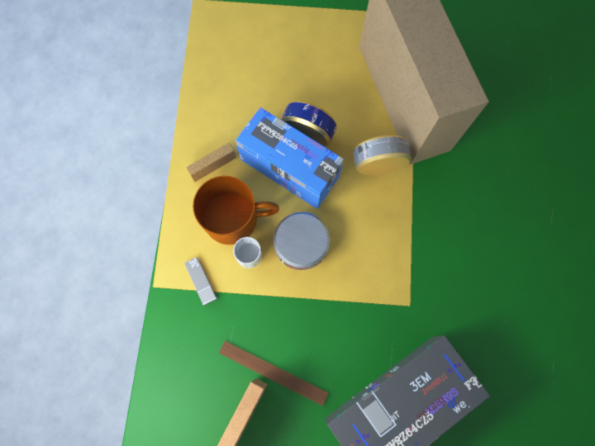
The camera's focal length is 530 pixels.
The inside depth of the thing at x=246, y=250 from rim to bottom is 38 millimetres.
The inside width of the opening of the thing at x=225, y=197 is 85 millimetres.
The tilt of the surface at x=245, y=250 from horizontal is 1°.
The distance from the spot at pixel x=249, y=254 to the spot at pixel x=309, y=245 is 95 millimetres.
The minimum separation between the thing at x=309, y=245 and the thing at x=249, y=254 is 21 millimetres.
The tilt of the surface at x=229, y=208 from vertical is 90°.
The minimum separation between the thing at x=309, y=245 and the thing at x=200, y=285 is 110 millimetres.
